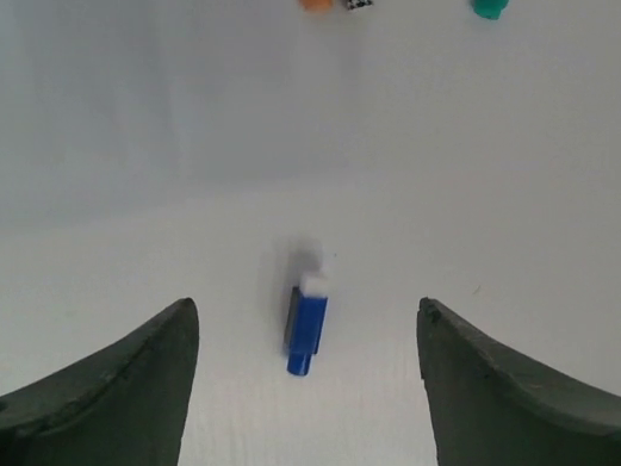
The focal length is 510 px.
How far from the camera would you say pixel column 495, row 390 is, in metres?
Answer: About 0.085 metres.
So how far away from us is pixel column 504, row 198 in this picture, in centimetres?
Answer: About 21.6 centimetres.
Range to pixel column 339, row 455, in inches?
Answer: About 8.8 inches.
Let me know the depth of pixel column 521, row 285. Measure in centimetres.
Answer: About 22.7 centimetres.
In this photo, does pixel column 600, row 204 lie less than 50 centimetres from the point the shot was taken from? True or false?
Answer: True.
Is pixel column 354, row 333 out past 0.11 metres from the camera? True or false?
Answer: True.
